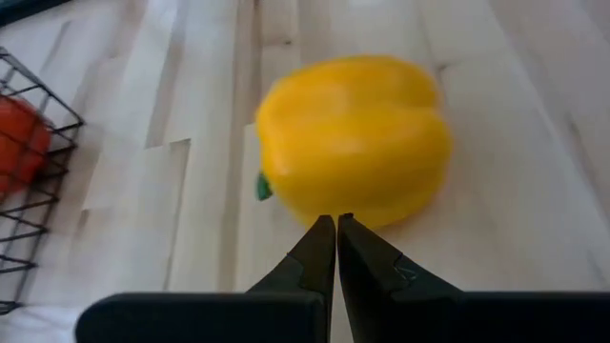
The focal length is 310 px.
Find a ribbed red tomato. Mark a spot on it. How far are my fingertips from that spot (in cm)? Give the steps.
Where the fingertips would meet: at (336, 228), depth ≈ 11.0 cm
Ribbed red tomato: at (24, 133), depth ≈ 22.9 cm
Ahead = object depth - fingertip depth = 22.9 - 11.0 = 11.9 cm
Right of the fingertips ≈ -22.3 cm
Down from the fingertips ≈ -5.0 cm
Straight-line distance = √(ahead² + right² + down²) = √(11.9² + (-22.3)² + (-5.0)²) = 25.8 cm
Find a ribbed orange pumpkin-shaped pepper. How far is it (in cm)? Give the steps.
Pixel: (353, 128)
Opposite edges: (261, 147), (449, 137)
Size in pixels = √((449 - 261)² + (147 - 137)²) = 188 px
True size ≈ 7.4 cm
Distance from the camera = focal length × true size / size in pixels = 310 × 7.4 / 188 = 12.2 cm
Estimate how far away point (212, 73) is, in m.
0.26
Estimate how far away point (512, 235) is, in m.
0.14
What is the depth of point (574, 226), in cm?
13.5
